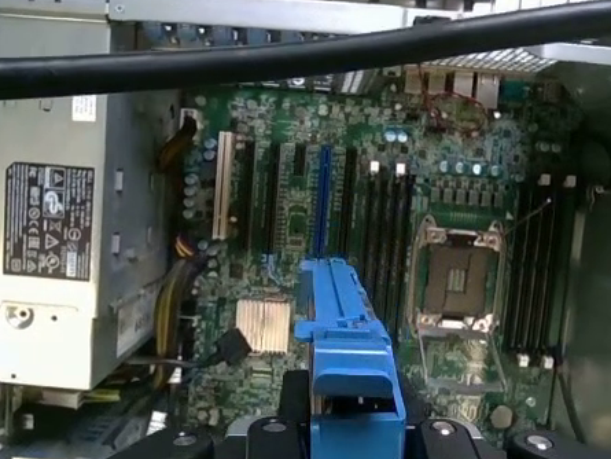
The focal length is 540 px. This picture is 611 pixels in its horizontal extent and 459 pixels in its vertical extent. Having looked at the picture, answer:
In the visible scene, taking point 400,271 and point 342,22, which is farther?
point 400,271

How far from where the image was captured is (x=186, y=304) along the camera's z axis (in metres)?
0.457

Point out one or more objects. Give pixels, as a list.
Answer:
- black cable (279, 59)

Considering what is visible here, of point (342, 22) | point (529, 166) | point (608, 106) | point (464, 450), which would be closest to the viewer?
point (464, 450)

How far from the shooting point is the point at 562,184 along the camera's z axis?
440 mm

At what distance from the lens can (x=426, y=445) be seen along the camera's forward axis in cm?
10.1

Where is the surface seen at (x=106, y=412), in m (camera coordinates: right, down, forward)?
(-0.150, 0.138, 0.402)

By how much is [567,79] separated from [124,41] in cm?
29.3

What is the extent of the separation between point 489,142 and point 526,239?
8.7cm

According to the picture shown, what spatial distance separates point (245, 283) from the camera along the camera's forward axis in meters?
0.457

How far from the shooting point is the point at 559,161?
1.452ft

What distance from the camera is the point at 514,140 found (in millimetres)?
445

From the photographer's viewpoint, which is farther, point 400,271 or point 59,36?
point 400,271

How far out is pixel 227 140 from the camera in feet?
1.425

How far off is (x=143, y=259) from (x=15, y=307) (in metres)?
0.093

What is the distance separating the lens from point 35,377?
31.3 centimetres

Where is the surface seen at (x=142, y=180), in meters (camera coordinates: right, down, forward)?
(-0.111, -0.033, 0.366)

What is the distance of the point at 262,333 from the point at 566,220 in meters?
0.268
